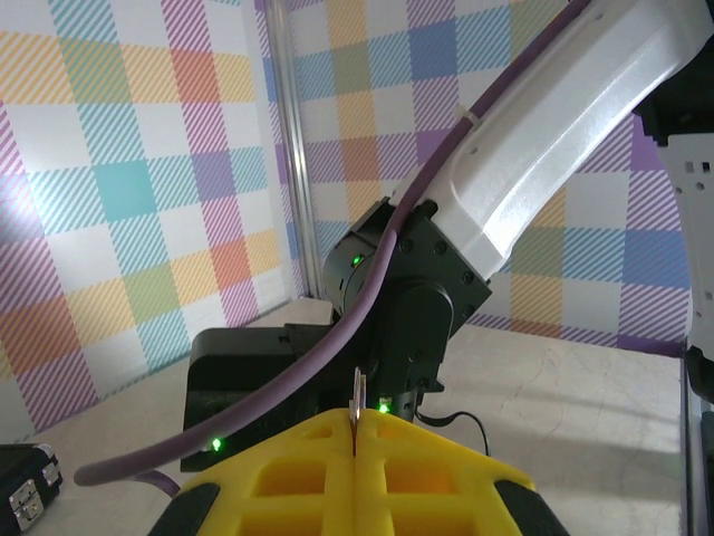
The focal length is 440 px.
The range from the camera to the point at column 601, row 451 is 18 inches.
The point at column 476, row 233 has a depth from the camera of 8 inches.
Out of the point at column 242, row 302 and the point at column 562, row 147, the one further from the camera is the point at column 242, row 302.
Looking through the camera, the point at column 98, row 93 is about 26 inches away.
The camera's distance to the point at column 590, row 41 comes out to 8 inches.
